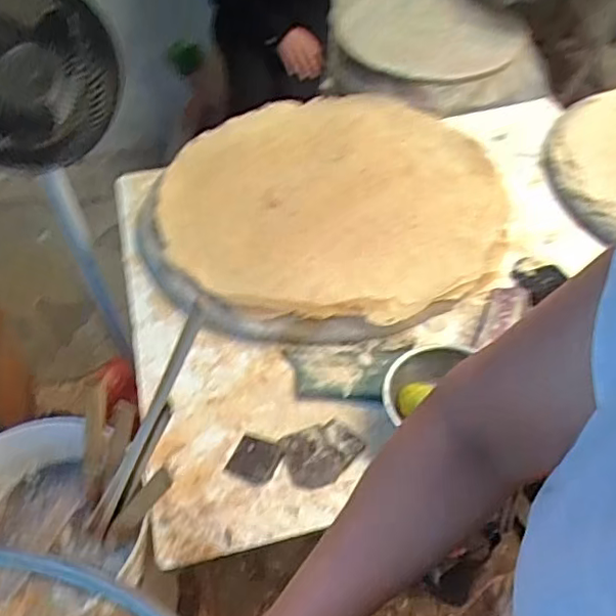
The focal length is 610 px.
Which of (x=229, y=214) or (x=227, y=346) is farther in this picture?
(x=229, y=214)

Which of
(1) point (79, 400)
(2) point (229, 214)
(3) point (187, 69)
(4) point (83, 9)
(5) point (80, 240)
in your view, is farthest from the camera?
(3) point (187, 69)

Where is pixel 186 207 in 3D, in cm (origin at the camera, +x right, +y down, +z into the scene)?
(-21.2, -17.6, 107.0)

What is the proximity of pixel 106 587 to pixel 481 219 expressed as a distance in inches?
31.45

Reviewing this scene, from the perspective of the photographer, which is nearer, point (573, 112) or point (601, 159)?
point (601, 159)

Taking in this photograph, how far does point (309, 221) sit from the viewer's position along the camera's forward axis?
107.3cm

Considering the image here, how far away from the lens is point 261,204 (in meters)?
1.116

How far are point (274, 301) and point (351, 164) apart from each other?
0.377 meters

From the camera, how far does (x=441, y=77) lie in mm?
1876

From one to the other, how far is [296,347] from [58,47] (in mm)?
589

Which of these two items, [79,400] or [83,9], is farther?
[79,400]

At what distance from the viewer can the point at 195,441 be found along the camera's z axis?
83.1cm

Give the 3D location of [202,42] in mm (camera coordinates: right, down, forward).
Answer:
(-336, -843, 1941)

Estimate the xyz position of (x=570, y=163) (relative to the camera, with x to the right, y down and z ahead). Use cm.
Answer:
(47.9, -26.4, 111.5)

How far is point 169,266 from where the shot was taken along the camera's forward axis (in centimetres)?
100.9

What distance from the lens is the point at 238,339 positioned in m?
0.935

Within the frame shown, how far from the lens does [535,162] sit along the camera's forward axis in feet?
3.954

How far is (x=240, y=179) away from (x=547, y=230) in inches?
22.15

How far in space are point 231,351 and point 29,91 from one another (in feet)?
1.612

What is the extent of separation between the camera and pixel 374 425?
32.36 inches

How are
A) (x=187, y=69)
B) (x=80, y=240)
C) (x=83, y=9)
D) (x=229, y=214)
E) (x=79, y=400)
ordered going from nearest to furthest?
1. (x=83, y=9)
2. (x=229, y=214)
3. (x=80, y=240)
4. (x=79, y=400)
5. (x=187, y=69)

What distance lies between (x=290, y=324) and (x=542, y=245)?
0.458m

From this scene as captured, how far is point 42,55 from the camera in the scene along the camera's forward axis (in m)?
0.923
